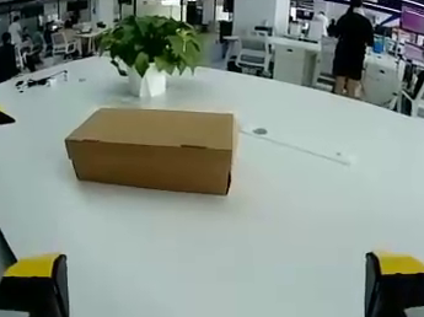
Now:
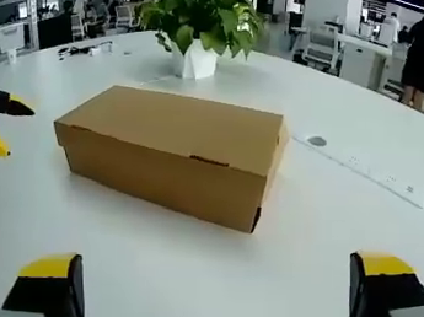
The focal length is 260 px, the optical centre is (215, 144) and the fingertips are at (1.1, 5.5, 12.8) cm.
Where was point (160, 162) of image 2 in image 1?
[154, 156]
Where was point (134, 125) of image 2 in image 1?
[133, 134]
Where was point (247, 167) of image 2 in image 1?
[220, 147]
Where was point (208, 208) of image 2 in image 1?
[191, 182]
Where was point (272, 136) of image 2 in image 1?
[230, 128]
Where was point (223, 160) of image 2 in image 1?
[202, 144]
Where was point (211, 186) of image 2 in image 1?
[193, 165]
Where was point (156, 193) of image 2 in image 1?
[150, 180]
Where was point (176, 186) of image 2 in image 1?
[169, 170]
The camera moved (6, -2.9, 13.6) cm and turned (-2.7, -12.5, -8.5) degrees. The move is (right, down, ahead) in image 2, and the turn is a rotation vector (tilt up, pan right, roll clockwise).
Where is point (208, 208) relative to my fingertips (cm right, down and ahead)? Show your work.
Match in image 1: (191, 182)
Lens distortion: small
With the camera's turn undone = (191, 182) rotated by (2.7, 12.5, 8.5) degrees = (243, 170)
Parallax in y = 170 − 208 = -38 px
Pixels from centre = 170 − 144 = 26 px
Depth = (focal length × move down − pixels from centre × move ahead) ÷ parallax = (260 × (-2.9) − 26 × 13.6) ÷ (-38) = (-754 − 353.6) ÷ (-38) = -1107.6 ÷ (-38) = 29.1 cm
Right of the camera ≈ -0.8 cm
Down from the camera ≈ 7.4 cm
From the fingertips = (right, down, depth) − fingertips = (-0.8, 7.4, 29.1) − (1.1, 5.5, 12.8) = (-1.9, 1.9, 16.3) cm
Is that point where the fingertips would close? no
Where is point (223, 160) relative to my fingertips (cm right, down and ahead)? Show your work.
Match in image 1: (202, 144)
Lens distortion: small
With the camera's turn undone = (202, 144) rotated by (2.7, 12.5, 8.5) degrees = (260, 134)
Parallax in x = 260 − 223 = 37 px
Pixels from centre = 260 − 215 = 45 px
Depth = (focal length × move right − pixels from centre × move ahead) ÷ parallax = (260 × 6 − 45 × 13.6) ÷ 37 = (1560 − 612) ÷ 37 = 948 ÷ 37 = 25.6 cm
Right of the camera = (x − centre x) × depth ÷ focal length = (223 − 215) × 25.6 ÷ 260 = 0.8 cm
Down from the camera = (y − centre y) × depth ÷ focal length = (160 − 144) × 25.6 ÷ 260 = 1.6 cm
From the fingertips = (right, down, depth) − fingertips = (0.8, 1.6, 25.6) − (1.1, 5.5, 12.8) = (-0.3, -3.9, 12.8) cm
Is that point where the fingertips would close? no
